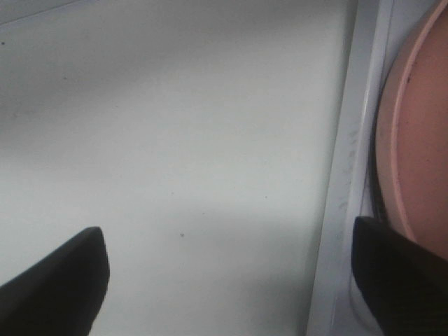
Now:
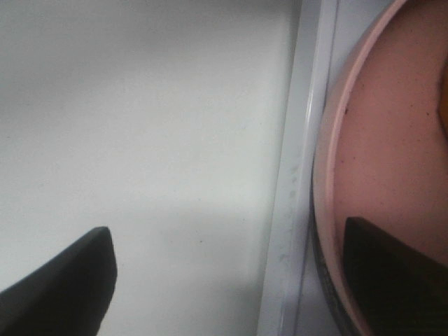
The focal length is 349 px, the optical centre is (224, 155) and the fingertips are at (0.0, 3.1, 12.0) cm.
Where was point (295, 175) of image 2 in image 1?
[354, 138]
